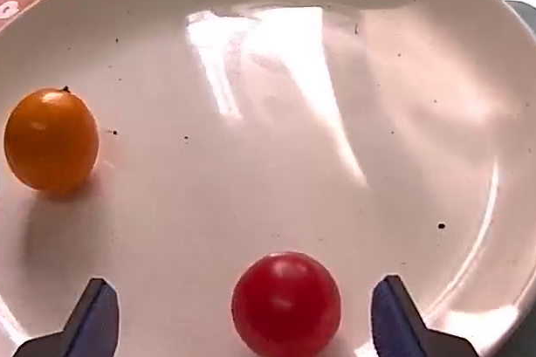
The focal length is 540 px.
Query: Which direction, as seen by the camera, would carry the orange-yellow fruit at x=48, y=136 away from the red tomato at x=286, y=301 rather than toward it: left or right?
(a) right (b) left
Result: (b)
Query: Which side of the image centre has room free of the orange-yellow fruit at x=48, y=136, right or left?
(a) left (b) right
Result: (b)
